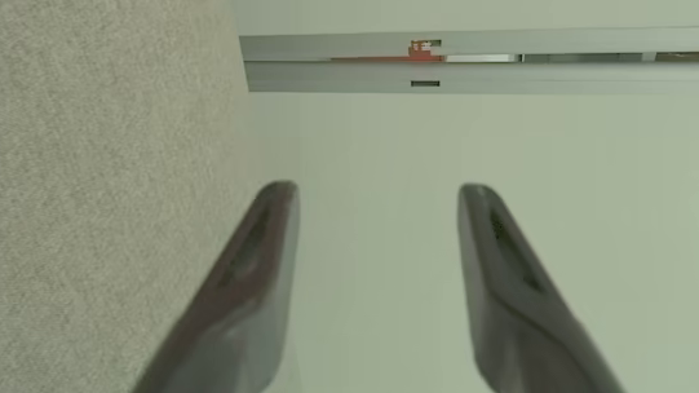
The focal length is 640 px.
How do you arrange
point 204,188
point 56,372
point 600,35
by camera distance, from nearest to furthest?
1. point 56,372
2. point 204,188
3. point 600,35

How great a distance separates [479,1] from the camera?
694mm

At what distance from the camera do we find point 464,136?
2.609 ft

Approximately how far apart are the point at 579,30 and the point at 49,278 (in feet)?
2.113

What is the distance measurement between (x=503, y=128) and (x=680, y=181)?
0.787 feet

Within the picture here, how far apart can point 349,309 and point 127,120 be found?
77.4 cm

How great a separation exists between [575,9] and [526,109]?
0.131 metres

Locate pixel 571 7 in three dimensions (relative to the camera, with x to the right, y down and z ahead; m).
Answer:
(0.247, -0.211, 0.686)

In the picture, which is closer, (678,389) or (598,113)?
(598,113)

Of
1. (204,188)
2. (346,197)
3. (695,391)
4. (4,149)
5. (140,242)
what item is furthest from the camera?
(695,391)

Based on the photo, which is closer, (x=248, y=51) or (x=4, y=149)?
(x=4, y=149)

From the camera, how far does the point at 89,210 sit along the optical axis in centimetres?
23.3

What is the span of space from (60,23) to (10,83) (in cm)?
3.3

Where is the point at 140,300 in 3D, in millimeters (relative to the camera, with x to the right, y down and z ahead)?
(-88, 44, 271)

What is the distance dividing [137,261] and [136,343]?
0.112 ft

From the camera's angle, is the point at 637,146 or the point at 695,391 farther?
the point at 695,391

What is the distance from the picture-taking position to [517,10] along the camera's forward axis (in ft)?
2.278

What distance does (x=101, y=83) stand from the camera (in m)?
0.238

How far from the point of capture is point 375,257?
0.927 meters

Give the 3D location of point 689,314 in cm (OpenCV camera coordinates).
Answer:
(49.8, 17.2, 91.9)

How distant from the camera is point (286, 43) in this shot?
0.751 m

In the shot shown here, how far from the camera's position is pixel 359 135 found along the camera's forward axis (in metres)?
0.812

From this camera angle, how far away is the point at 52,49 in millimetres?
209
